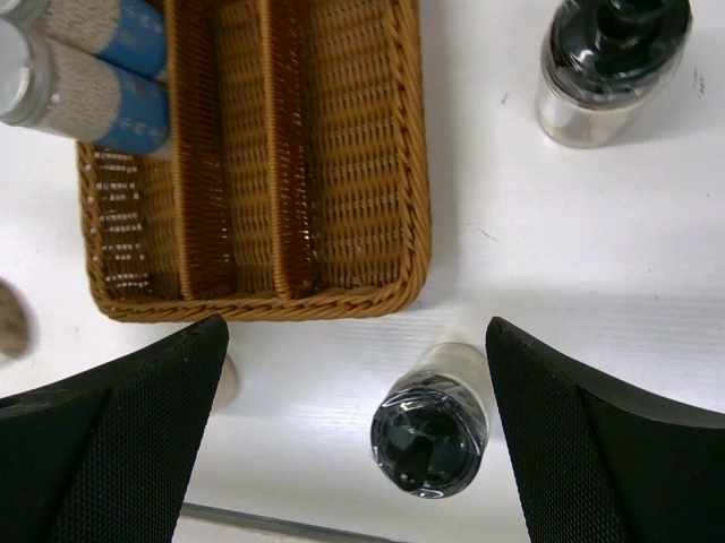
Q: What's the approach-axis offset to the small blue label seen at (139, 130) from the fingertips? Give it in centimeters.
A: roughly 20.8 centimetres
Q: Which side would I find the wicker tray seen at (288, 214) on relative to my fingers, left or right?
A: left
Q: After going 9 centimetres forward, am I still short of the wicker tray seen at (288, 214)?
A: yes
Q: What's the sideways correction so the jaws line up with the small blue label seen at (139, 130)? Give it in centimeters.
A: left: 17.0 centimetres
